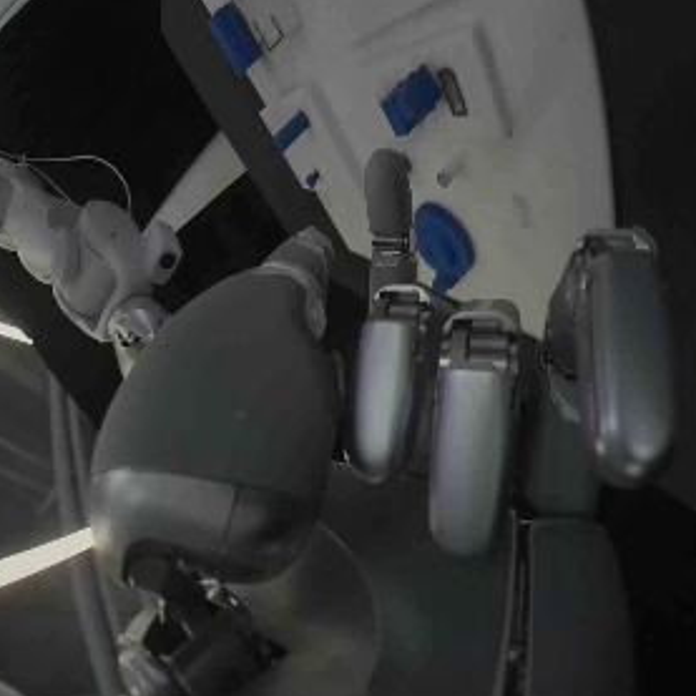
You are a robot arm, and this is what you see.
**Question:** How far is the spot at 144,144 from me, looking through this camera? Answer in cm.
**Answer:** 108.6 cm

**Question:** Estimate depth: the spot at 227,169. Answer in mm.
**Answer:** 1268 mm

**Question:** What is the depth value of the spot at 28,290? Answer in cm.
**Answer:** 102.4 cm

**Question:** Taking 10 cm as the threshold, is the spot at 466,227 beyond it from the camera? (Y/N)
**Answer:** Y

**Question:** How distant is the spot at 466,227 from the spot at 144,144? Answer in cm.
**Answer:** 134.2 cm

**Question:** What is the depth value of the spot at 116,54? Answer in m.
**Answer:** 0.909 m

